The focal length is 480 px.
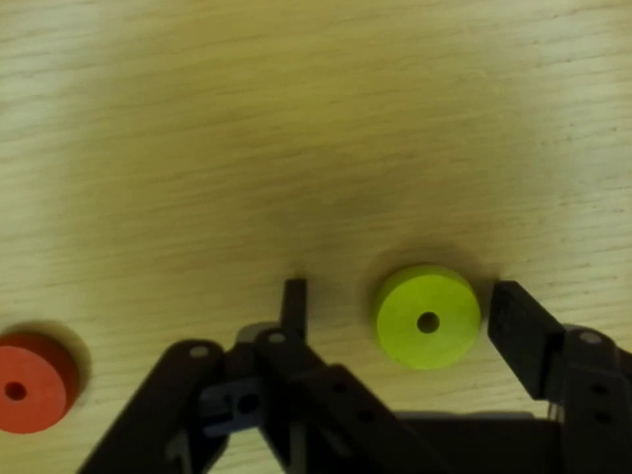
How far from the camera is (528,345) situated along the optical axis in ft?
0.45

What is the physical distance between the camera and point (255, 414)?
117 mm

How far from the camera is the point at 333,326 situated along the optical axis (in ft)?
0.57

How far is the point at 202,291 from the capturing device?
0.555 feet

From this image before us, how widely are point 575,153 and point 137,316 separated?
0.520 ft

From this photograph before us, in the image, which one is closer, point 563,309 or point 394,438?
point 394,438

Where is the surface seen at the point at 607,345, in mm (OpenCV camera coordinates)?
(71, 27, 119)

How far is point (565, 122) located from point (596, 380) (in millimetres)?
90

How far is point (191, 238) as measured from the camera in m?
0.16

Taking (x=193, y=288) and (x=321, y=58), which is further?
(x=193, y=288)

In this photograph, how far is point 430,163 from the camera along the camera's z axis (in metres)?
0.16

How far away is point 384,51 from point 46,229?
12.5 centimetres

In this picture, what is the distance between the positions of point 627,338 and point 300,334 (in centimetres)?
12.9

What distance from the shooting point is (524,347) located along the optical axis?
0.14 meters

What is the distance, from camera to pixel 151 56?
0.483 ft

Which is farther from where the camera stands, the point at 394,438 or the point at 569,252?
the point at 569,252

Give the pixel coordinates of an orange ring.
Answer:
(14,369)

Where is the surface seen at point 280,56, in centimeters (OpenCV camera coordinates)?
(-1.1, -5.5, 14.8)
